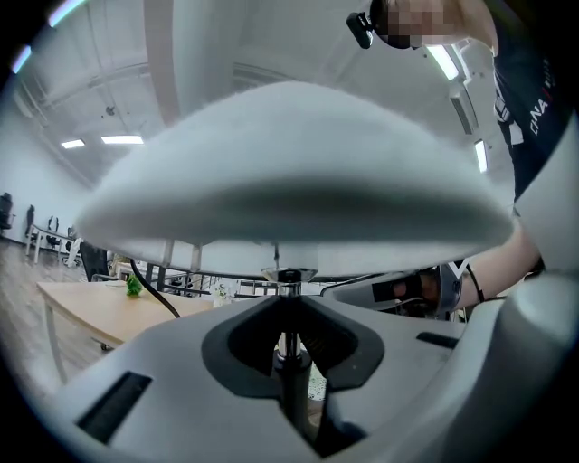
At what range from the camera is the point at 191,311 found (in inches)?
26.41

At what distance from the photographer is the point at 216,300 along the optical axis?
32.61 inches

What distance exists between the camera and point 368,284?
11.6cm

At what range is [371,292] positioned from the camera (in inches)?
4.40
